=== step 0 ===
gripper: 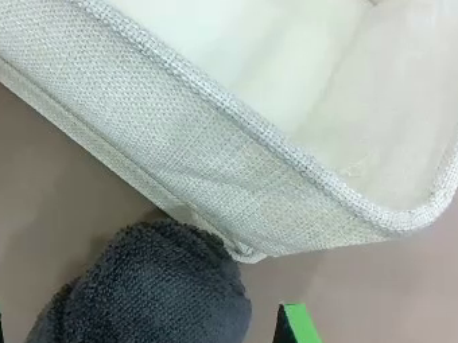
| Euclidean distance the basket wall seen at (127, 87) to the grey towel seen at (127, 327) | 8.6 centimeters |
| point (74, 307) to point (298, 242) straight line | 8.7 centimeters |
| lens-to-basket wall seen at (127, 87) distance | 15.2 centimeters |
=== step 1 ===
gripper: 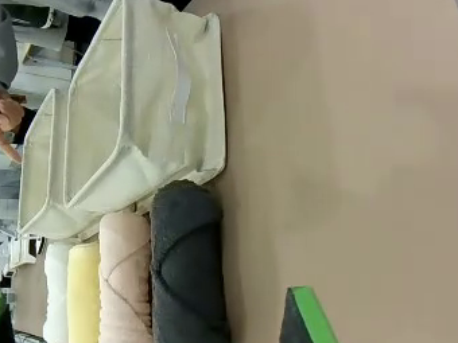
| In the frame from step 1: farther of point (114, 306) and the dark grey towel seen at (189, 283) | Point (114, 306) |
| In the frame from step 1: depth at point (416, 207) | 34.0 centimeters |
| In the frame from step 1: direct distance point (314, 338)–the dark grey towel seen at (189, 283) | 39.1 centimeters |
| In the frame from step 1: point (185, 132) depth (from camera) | 54.4 centimeters |
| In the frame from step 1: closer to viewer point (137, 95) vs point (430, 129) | Point (430, 129) |
